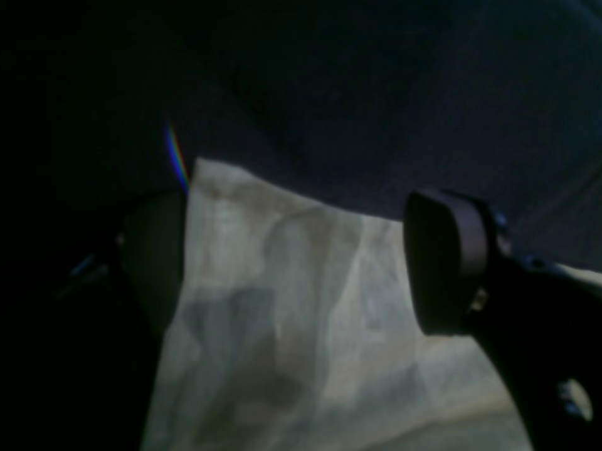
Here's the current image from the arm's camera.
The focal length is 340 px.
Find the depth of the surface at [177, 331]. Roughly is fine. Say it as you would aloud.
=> Five inches
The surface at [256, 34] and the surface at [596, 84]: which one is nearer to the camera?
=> The surface at [256, 34]
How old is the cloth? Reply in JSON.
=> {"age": null, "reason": "The cloth's age can't be told from the photo."}
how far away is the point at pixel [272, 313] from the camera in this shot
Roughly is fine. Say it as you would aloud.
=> Five inches
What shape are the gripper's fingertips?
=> Rounded at the ends
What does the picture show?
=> A dim, blurry view of a pale greyish cloth against a dark background, with dark gripper fingers on either side.
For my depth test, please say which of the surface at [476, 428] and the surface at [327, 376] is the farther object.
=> The surface at [476, 428]
